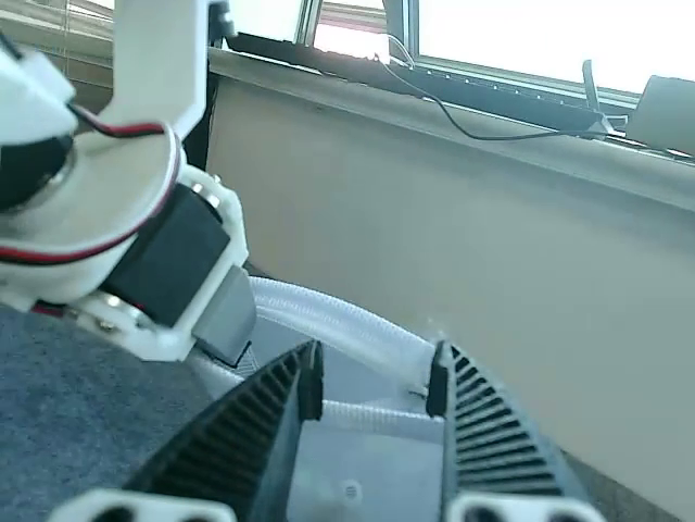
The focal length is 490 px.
What distance is the spot at <426, 212> from the camera at in cm? Round it. Don't use digits.
Fifty-one centimetres

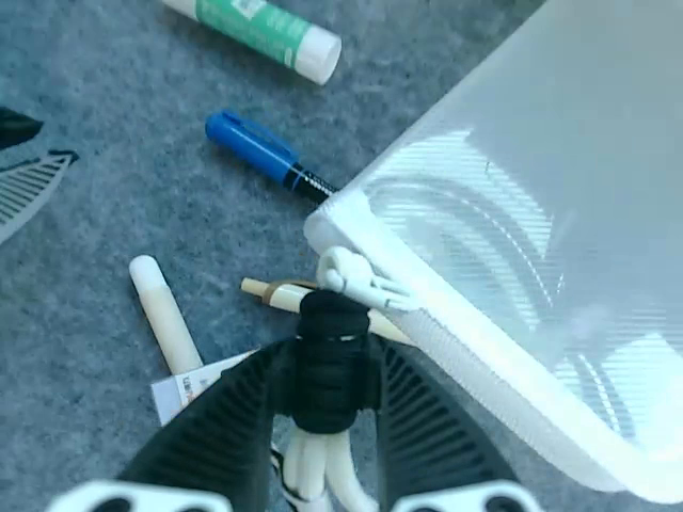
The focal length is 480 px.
What distance is the cream marker at <165, 314> from the camera at in cm? Round it. Don't use digits.
Nineteen centimetres

